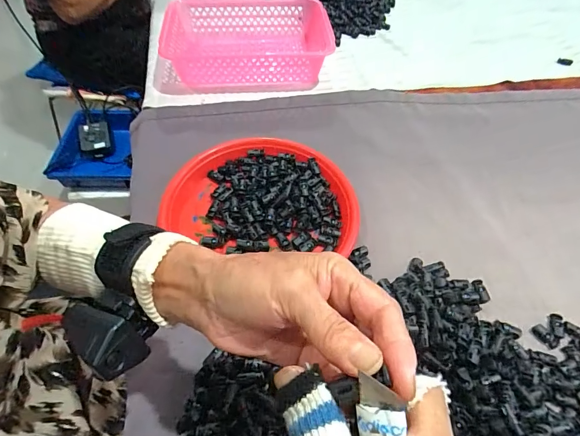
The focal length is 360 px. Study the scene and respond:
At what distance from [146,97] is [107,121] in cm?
43.6

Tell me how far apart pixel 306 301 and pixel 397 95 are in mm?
596

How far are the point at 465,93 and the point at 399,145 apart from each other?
0.228 m

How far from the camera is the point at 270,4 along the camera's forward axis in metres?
0.721

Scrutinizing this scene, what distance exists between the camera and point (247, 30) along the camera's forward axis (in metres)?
0.760

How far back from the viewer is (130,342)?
228mm

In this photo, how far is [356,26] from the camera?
2.619 ft

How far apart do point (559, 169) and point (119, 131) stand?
39.77 inches

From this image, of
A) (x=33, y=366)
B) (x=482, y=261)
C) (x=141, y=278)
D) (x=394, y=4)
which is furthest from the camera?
(x=394, y=4)

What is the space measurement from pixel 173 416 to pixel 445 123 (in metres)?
0.578

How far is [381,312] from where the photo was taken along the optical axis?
18.3cm

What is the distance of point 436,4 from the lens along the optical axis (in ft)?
2.896

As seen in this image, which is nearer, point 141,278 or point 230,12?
point 141,278

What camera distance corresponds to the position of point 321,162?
525mm

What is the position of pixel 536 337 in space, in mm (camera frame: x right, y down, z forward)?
(282, 136, 417)

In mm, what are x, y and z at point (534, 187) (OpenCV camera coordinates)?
(374, -48, 544)

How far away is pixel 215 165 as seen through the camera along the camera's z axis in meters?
0.533

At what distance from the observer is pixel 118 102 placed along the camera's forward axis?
3.359 ft

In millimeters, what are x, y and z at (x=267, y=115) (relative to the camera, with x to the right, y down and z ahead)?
(-40, -184, 626)

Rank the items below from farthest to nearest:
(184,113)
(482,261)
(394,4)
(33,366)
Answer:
(394,4), (184,113), (482,261), (33,366)

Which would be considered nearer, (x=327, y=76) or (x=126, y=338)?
(x=126, y=338)

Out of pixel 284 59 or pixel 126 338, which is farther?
pixel 284 59

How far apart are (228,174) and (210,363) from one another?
262 mm
